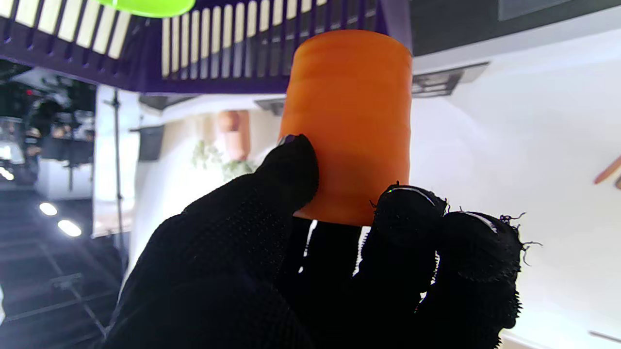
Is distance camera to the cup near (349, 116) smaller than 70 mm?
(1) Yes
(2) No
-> 2
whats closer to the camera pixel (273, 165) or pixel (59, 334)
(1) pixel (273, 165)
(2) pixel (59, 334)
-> 1
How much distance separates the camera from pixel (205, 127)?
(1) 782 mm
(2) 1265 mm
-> 1
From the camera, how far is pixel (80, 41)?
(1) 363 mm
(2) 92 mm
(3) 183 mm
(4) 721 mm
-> 1
